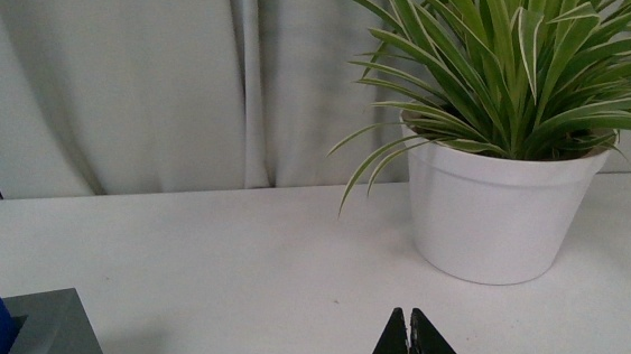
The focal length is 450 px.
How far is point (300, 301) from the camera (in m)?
0.382
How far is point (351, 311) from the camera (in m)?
0.371
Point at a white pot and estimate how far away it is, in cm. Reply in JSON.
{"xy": [499, 207], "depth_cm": 34.4}
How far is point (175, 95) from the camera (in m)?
0.481
